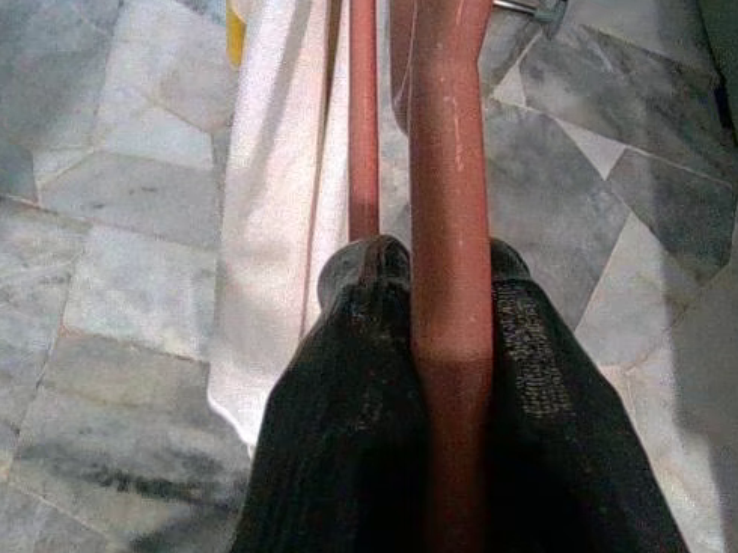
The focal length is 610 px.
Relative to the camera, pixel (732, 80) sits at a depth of 109.2 centimetres.
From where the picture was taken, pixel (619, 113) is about 109.7 centimetres away.
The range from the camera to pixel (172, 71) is 98.5 centimetres.
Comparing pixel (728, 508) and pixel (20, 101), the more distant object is pixel (20, 101).
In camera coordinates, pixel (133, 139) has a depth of 91.3 centimetres.
